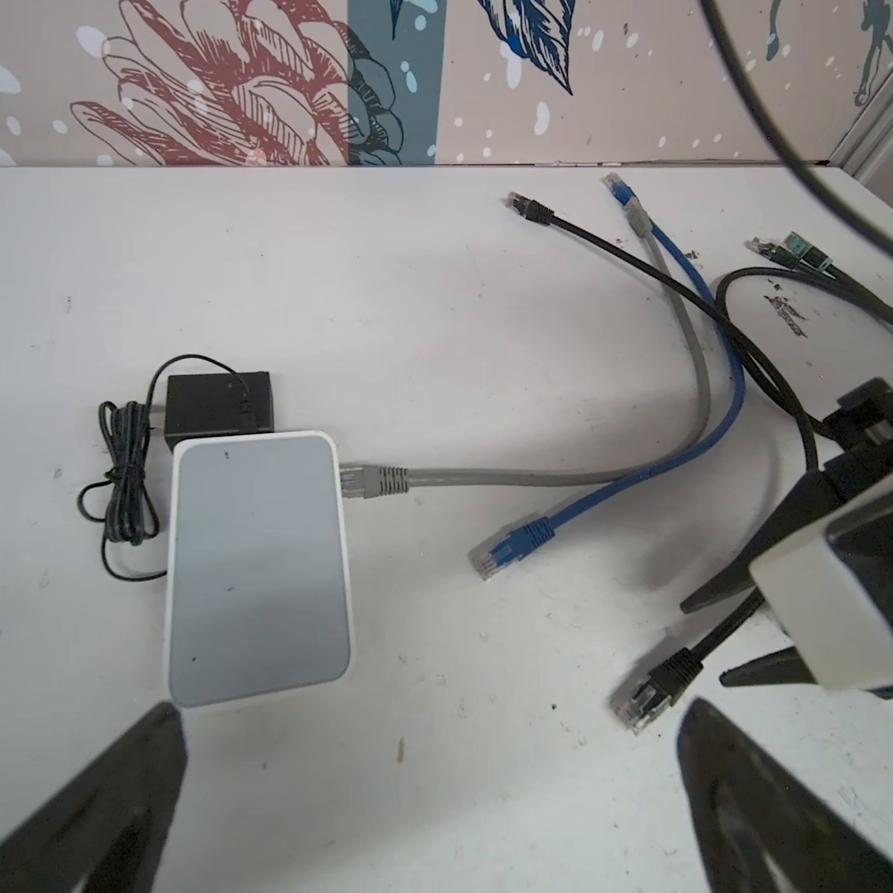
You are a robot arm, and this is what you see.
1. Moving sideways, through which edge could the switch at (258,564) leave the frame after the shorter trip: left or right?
left
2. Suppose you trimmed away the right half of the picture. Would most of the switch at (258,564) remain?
yes
